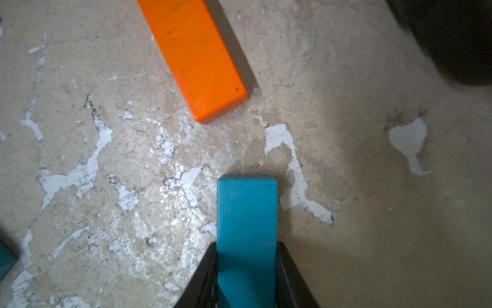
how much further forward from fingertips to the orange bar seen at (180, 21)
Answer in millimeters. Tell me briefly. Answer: Looks like 37mm.
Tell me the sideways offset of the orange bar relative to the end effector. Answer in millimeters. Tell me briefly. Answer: Looks like 31mm left.
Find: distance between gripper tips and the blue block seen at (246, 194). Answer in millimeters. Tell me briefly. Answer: The gap is 34mm.
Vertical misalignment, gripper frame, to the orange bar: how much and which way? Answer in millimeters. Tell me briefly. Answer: 103mm up in the tool frame.
